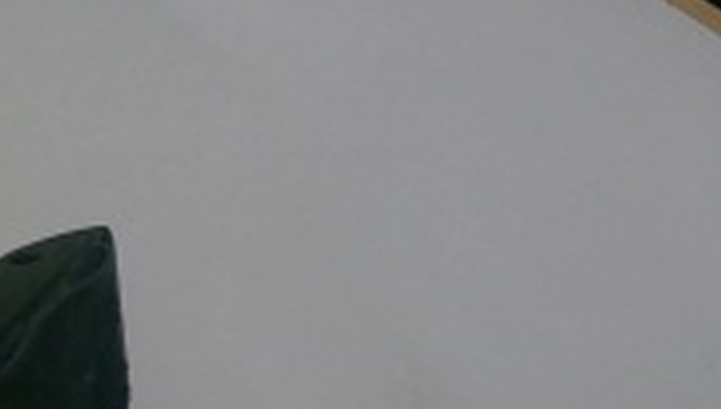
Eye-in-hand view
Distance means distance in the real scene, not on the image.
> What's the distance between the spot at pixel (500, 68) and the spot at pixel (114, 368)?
Roughly 10.8 inches
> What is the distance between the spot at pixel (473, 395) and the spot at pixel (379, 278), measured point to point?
Roughly 1.7 inches
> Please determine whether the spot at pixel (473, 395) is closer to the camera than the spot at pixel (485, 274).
Yes
